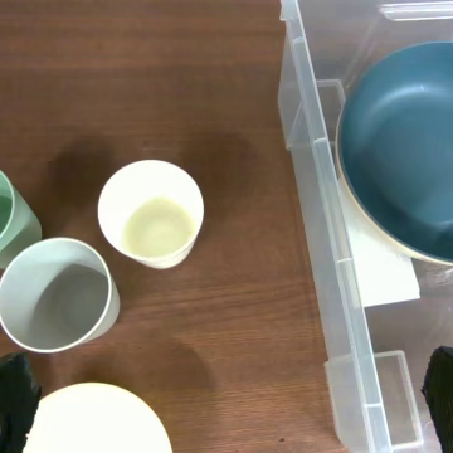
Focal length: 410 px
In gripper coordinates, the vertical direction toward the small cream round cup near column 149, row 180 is down.
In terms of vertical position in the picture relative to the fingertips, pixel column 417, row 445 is further down.
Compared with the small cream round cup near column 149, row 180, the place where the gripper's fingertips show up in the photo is lower.
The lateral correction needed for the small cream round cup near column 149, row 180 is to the left.
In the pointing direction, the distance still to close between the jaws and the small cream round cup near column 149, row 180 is 0.24 meters.
